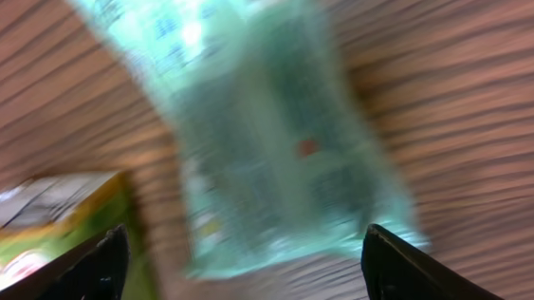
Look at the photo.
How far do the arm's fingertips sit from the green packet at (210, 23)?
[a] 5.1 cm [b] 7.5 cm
b
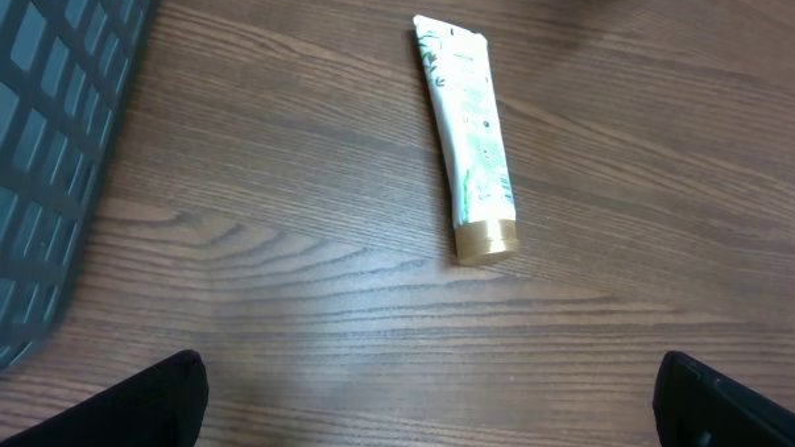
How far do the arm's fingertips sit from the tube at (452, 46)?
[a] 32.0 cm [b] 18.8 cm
a
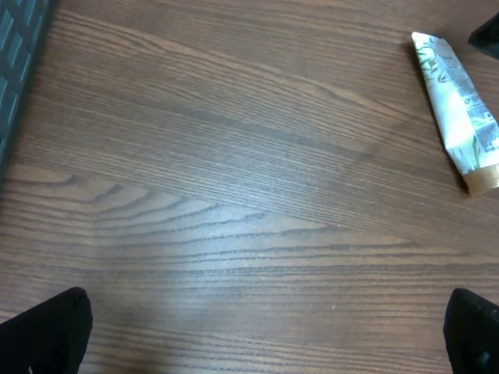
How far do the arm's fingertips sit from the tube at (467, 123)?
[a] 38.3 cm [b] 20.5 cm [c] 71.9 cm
a
